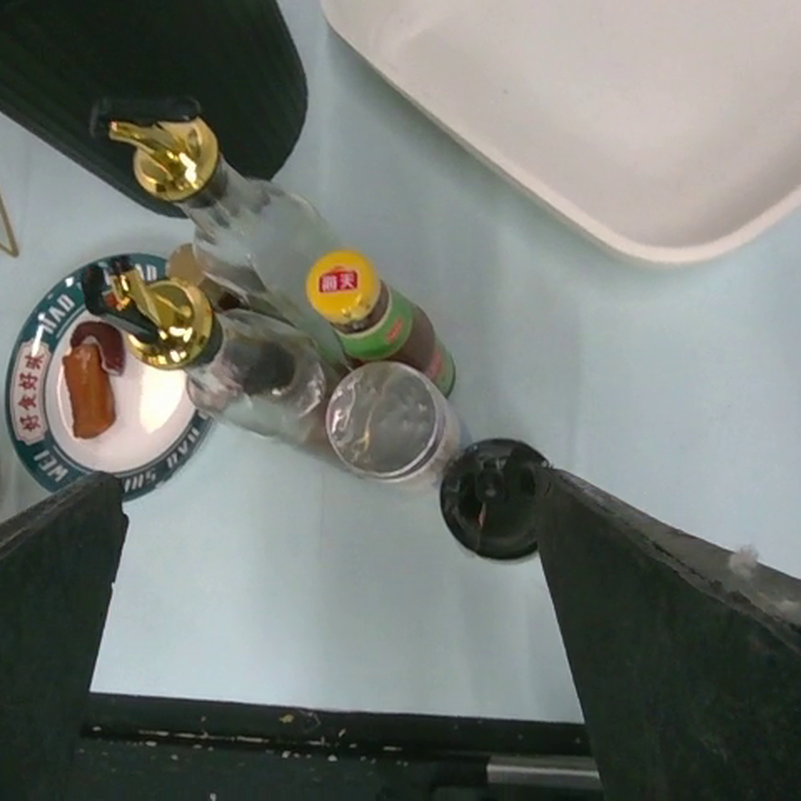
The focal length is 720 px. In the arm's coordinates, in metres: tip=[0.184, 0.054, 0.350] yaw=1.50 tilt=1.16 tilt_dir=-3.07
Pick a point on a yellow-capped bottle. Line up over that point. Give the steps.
Yellow-capped bottle: pixel (352, 292)
Where the gripper would land: (479, 545)
Offset right in the picture ≈ -0.039 m
Offset up in the picture ≈ 0.108 m
Picture right, in the arm's axes = (cos(yaw), sin(yaw)) = (cos(1.50), sin(1.50)) = (0.071, 0.997)
Picture up, in the arm's axes = (-sin(yaw), cos(yaw)) = (-0.997, 0.071)
Move = offset right × picture right + offset up × picture up = -0.039 × (0.071, 0.997) + 0.108 × (-0.997, 0.071) = (-0.110, -0.031) m
Goal = tip + move = (0.184, 0.054) + (-0.110, -0.031) = (0.074, 0.023) m
Length of the move = √((-0.110)² + (-0.031)²) = 0.114 m
Lined up already (within 0.02 m)? 0.114 ≥ 0.02, so no
